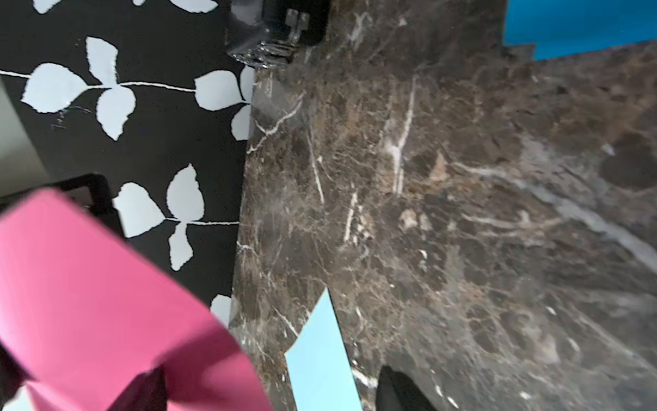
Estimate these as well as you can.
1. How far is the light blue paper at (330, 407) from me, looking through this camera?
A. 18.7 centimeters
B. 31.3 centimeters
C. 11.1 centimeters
B.
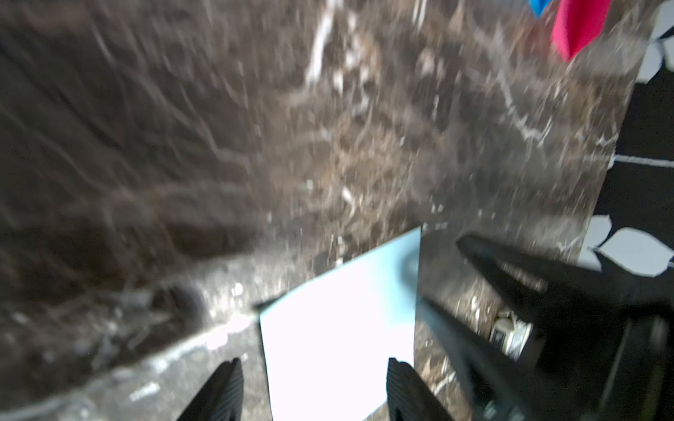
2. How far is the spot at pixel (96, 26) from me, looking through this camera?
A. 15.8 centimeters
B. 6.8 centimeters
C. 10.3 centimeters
B.
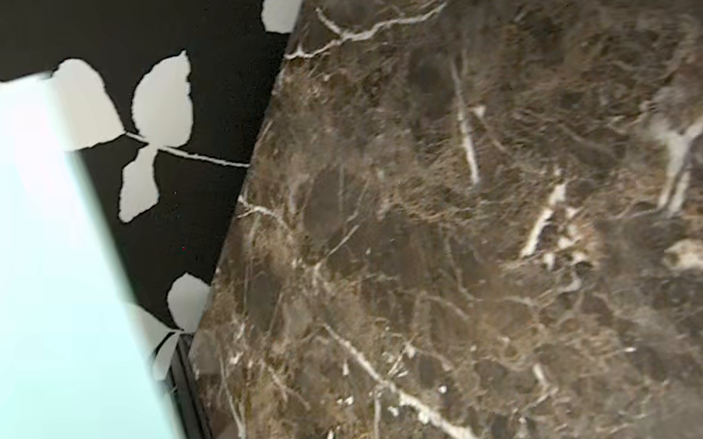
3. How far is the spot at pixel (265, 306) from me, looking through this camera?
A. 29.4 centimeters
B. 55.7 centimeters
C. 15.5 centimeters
B.
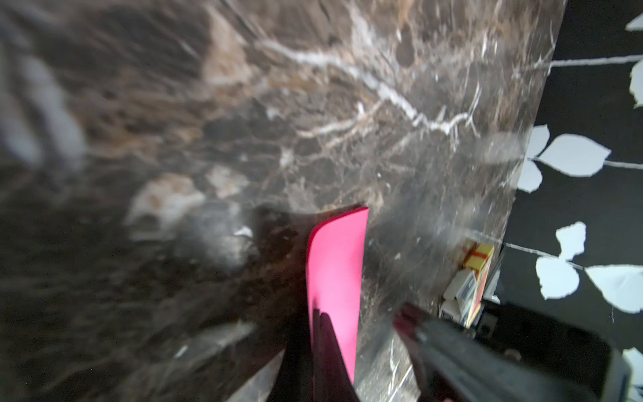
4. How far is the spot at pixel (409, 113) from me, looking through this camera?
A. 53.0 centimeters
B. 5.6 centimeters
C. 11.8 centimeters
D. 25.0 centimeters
C.
